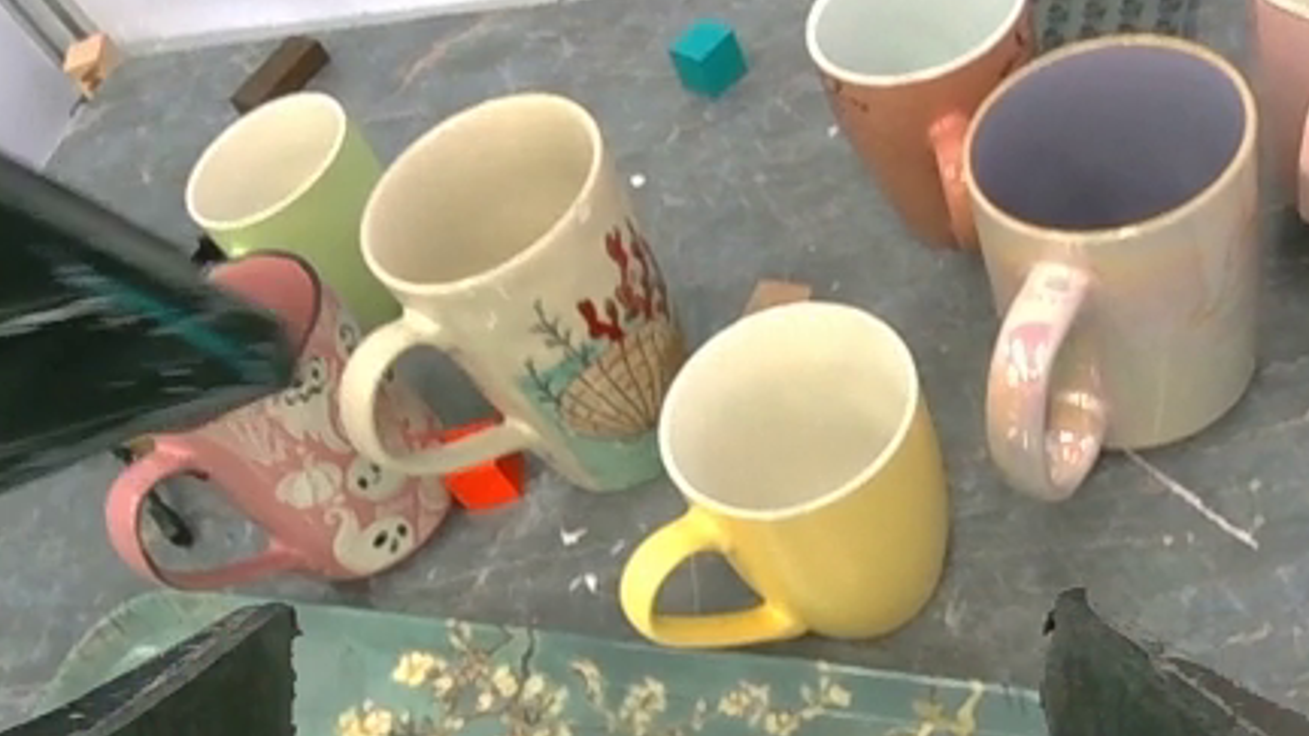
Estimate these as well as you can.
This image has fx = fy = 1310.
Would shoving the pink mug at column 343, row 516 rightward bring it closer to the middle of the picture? yes
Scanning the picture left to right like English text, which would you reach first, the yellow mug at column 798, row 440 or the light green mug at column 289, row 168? the light green mug
